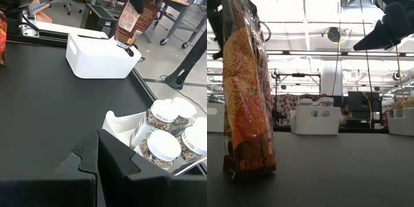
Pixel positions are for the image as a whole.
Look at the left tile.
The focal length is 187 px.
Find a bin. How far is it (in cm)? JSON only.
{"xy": [99, 56], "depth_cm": 48.2}
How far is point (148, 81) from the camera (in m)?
2.232
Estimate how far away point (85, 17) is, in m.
2.429
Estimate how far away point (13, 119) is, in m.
0.362
